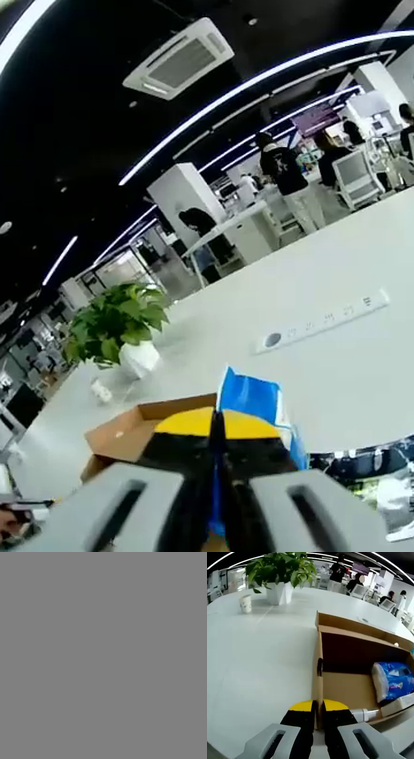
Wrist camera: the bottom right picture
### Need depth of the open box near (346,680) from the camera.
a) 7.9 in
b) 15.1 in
a

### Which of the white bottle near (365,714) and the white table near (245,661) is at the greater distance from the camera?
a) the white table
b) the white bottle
a

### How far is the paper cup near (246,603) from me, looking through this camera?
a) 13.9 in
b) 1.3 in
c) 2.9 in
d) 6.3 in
a

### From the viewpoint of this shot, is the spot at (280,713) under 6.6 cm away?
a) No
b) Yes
a

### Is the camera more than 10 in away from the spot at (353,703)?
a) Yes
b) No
b

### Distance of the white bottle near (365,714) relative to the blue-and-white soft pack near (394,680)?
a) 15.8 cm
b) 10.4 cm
b

